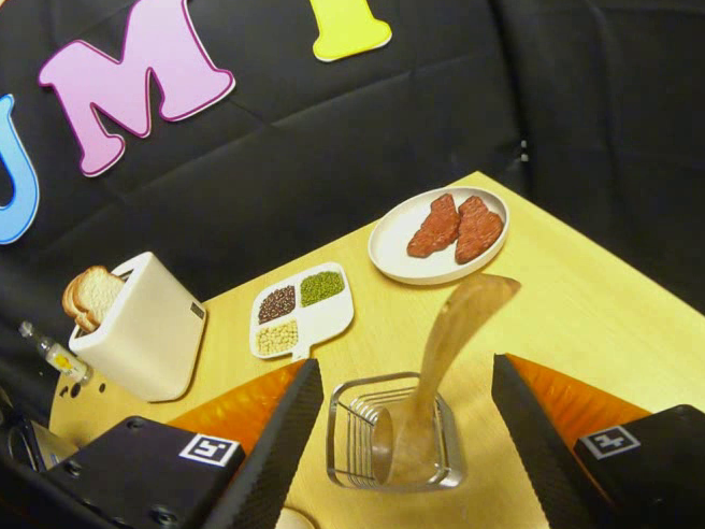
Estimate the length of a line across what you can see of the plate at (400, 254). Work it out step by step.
Physical size ≈ 19.5 cm
Opposite edges: (372, 262), (508, 211)
Size in the image = √((508 − 372)² + (262 − 211)²) = 145 px
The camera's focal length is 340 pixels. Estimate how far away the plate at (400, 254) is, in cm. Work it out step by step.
Depth = focal length × physical size ÷ size in the image = 340 × 19.5 ÷ 145 = 45.7 cm
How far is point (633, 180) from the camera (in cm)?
62.8
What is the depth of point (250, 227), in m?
0.61
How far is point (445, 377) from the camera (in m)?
0.28
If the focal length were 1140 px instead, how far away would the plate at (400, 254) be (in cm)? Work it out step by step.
Depth = focal length × physical size ÷ size in the image = 1140 × 19.5 ÷ 145 = 153.3 cm
